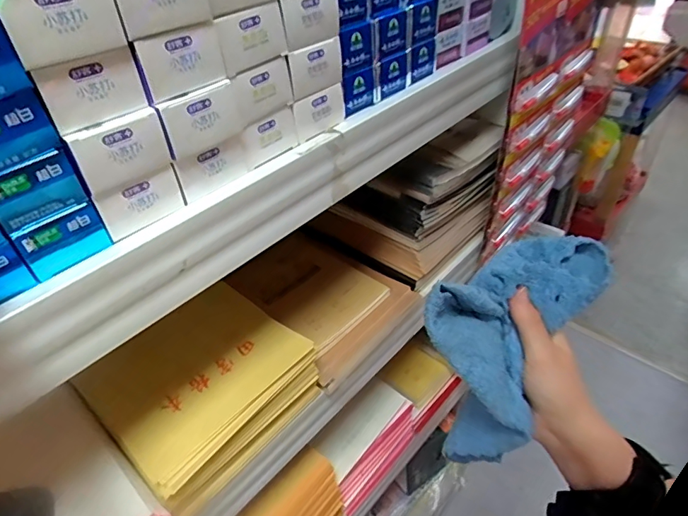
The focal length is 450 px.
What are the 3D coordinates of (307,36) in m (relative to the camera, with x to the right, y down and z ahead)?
(-0.026, -0.162, 0.331)

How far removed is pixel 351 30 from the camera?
1.212 feet

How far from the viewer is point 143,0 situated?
24.2cm

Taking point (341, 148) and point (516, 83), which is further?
point (516, 83)

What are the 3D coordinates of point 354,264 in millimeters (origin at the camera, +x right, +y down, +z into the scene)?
(15, 10, 654)

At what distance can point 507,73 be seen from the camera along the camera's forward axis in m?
0.541

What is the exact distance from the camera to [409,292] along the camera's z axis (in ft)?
2.015

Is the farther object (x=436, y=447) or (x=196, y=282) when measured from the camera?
(x=436, y=447)

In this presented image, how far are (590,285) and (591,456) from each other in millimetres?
129

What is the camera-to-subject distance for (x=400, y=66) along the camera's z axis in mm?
430

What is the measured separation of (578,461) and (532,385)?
71mm

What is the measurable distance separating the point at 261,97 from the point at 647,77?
1.777 meters

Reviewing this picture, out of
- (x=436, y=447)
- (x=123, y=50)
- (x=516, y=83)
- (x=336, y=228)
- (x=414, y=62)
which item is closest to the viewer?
(x=123, y=50)

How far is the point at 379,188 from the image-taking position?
22.93 inches

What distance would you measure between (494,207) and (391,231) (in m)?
0.159

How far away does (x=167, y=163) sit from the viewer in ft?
0.954

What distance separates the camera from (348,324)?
1.868ft

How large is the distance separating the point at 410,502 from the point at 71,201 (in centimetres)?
112.0

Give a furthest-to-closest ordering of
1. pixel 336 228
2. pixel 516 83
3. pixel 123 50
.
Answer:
pixel 336 228 > pixel 516 83 > pixel 123 50

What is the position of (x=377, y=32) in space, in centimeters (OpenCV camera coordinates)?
(2.9, -19.5, 39.3)

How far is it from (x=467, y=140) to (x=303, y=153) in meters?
0.332

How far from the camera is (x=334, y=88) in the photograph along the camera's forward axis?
0.374 metres

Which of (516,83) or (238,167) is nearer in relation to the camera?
(238,167)
